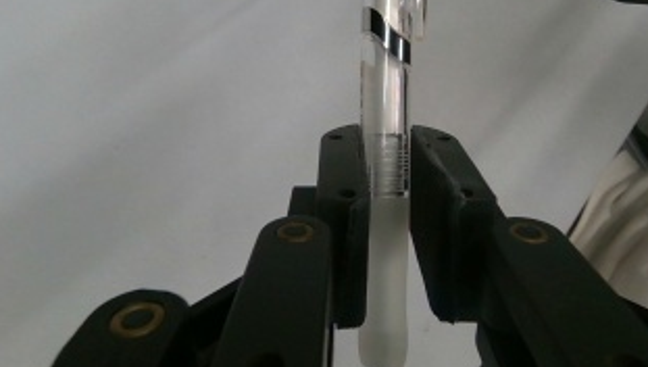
camera range to the spot at pixel <438, 176> (m): 0.088
camera range to the spot at pixel <132, 186> (m): 0.176
camera range to the spot at pixel <32, 9> (m): 0.167
